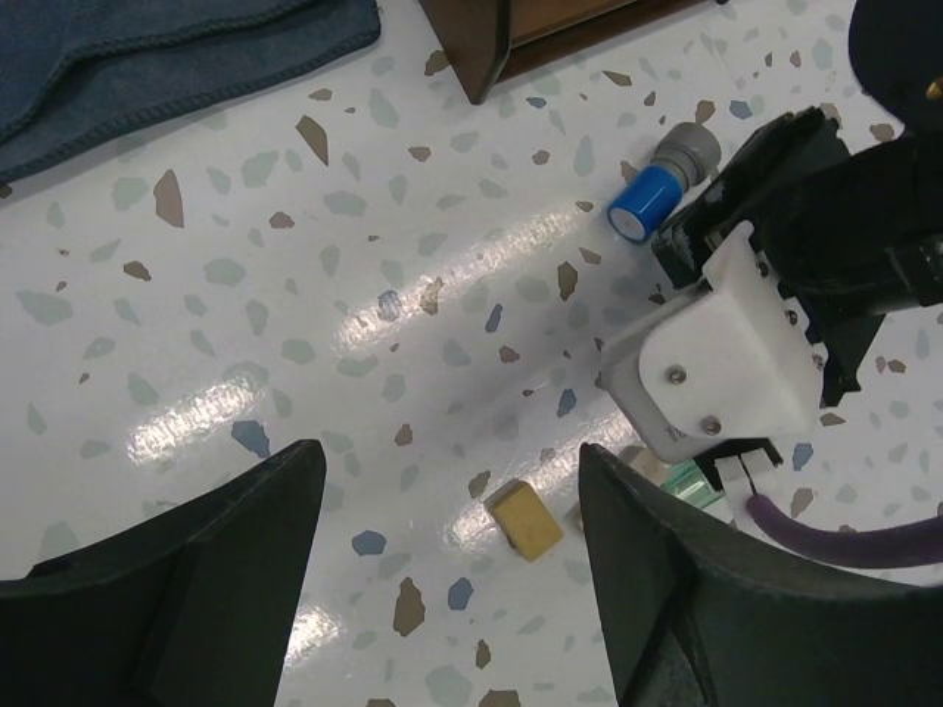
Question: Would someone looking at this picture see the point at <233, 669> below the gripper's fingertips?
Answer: yes

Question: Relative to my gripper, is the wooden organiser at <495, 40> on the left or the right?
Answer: right

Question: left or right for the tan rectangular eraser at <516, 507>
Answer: right

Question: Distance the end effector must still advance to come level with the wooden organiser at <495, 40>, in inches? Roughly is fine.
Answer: about 8 in

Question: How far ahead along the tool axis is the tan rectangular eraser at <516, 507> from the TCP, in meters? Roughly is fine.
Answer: about 0.05 m

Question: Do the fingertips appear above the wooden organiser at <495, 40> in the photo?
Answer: no

